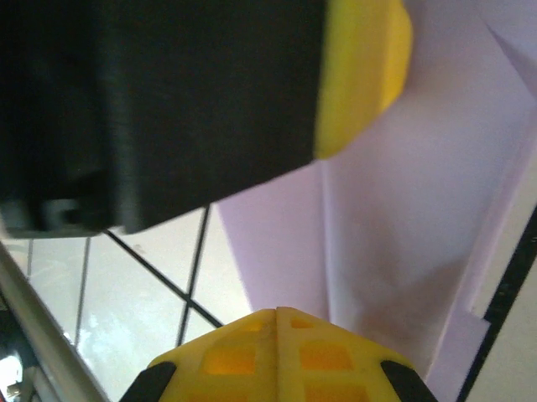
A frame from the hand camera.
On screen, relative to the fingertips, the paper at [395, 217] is higher.
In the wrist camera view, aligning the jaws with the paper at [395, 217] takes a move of 3cm right and 3cm up.
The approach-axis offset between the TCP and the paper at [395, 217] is 1cm.
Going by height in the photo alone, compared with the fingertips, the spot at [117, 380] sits lower.
